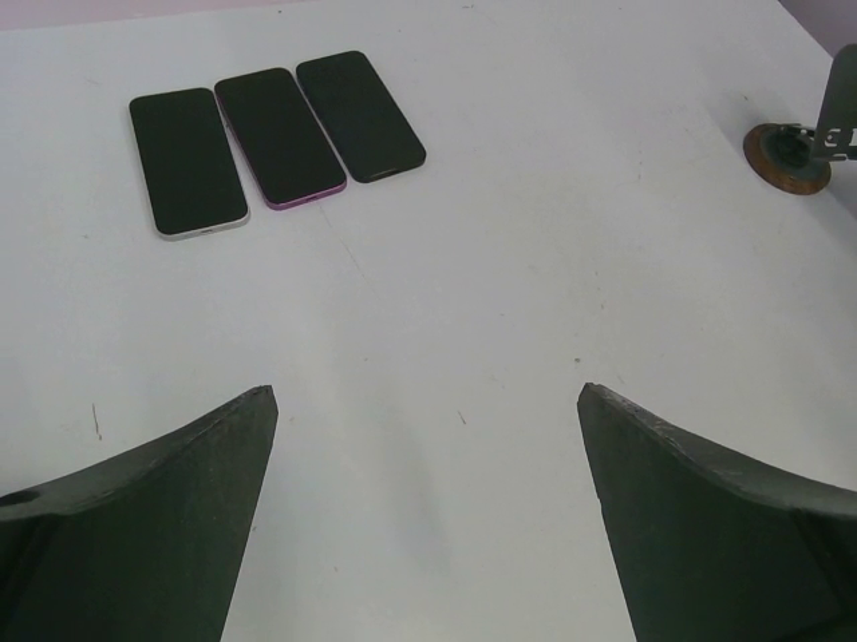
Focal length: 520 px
### Ignoring left-right and up-down, how far ahead of the fingers along the tool axis is the dark-rimmed phone seen at (359, 118) in mm?
364

### gripper pushed 150 mm where it points... still short of the white-rimmed phone seen at (188, 161)? Answer yes or no.
yes

### Is the dark-rimmed phone seen at (359, 118) on the gripper's right or left side?
left

### Along the direction of approach, how far does the purple-rimmed phone seen at (279, 137) lie ahead of the tips in mm?
327

### Is the white-rimmed phone seen at (188, 161) further left than the gripper is? Answer yes or no.
yes

### How far is the purple-rimmed phone seen at (279, 137) displaced sideways from the gripper fingers in mm? Use signs: + is right.
-129

